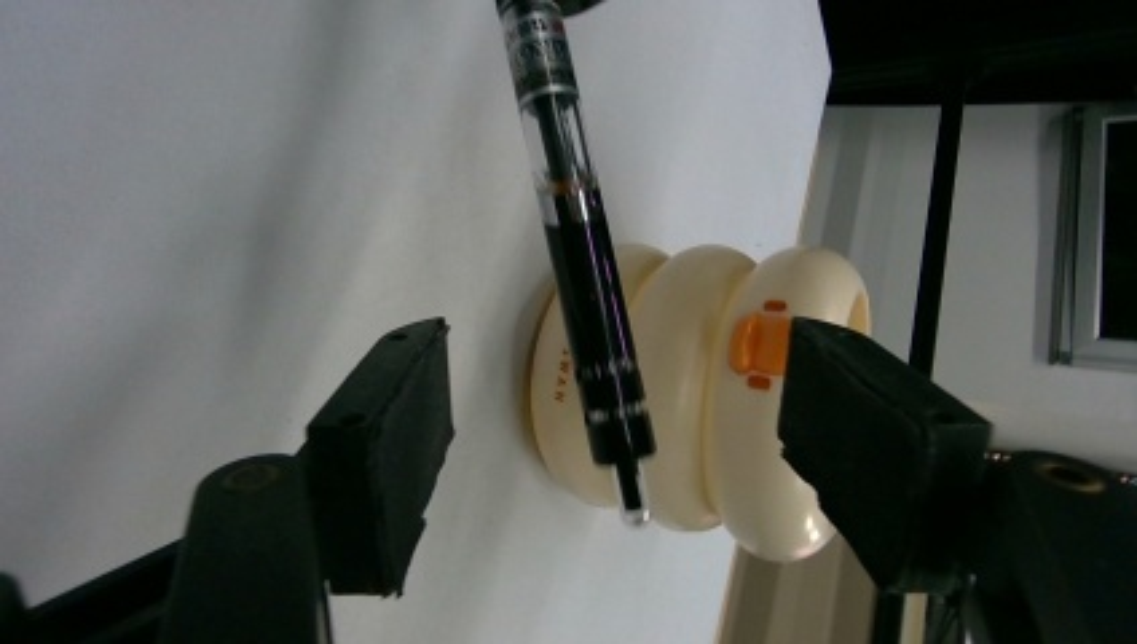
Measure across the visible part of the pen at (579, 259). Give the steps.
Real size ≈ 1.0 cm
Edges: (554, 265), (611, 252)
Apparent size = sqrt((611 - 554)^2 + (265 - 252)^2) = 58 px
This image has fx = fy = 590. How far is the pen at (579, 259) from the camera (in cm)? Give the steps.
Distance from the camera = focal length * real size / apparent size = 590 * 1.0 / 58 = 10.2 cm
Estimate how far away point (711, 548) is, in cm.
40.1
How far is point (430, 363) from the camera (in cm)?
8.7
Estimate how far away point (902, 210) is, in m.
1.529
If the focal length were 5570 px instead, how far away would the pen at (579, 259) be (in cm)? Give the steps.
Distance from the camera = focal length * real size / apparent size = 5570 * 1.0 / 58 = 96.0 cm
